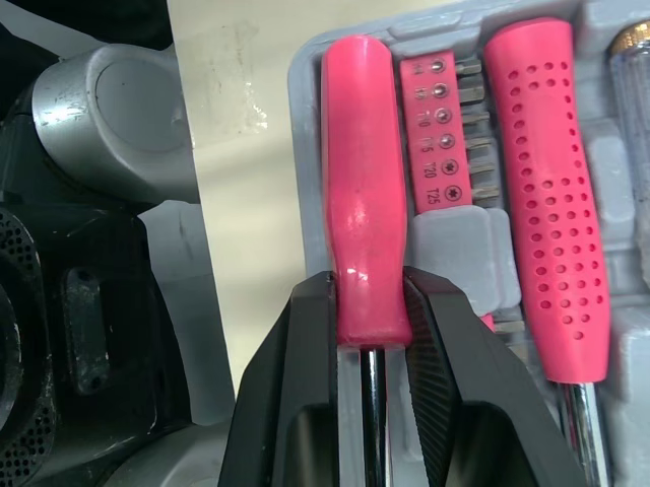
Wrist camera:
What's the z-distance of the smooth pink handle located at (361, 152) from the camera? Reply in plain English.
Somewhere near 100 millimetres.
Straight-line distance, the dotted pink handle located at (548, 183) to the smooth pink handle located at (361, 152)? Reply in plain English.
Estimated: 55 millimetres.
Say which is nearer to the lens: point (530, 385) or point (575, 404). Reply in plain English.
Looks like point (530, 385).
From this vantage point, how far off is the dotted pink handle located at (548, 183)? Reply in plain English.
111 millimetres, roughly.
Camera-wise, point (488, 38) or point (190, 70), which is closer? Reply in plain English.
Point (488, 38) sits closer.
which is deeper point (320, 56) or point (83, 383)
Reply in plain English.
Point (83, 383) sits farther back.
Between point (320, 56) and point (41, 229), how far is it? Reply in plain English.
They're about 146 millimetres apart.
